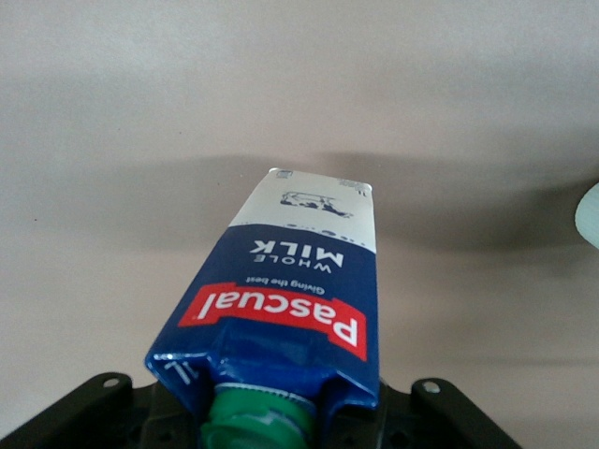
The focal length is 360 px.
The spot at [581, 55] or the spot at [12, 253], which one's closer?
the spot at [581, 55]

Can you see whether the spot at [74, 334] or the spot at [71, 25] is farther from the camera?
the spot at [74, 334]

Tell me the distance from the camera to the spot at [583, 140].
0.324 metres

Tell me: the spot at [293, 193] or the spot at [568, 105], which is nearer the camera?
the spot at [293, 193]

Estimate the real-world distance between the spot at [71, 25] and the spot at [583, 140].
0.461 metres

